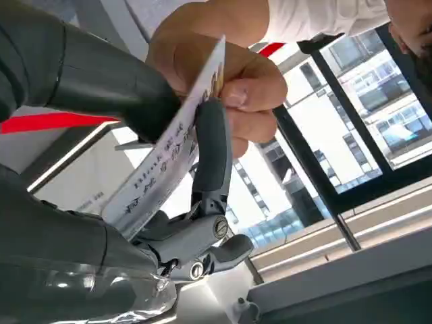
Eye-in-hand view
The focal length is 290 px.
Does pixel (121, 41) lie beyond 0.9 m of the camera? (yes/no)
yes
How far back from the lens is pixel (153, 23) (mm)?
2253 mm
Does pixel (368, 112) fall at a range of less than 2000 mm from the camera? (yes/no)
no
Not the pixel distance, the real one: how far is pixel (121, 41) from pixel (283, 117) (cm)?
265.2 cm
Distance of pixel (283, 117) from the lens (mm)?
3538 mm
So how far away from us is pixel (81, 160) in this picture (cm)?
325.1 cm
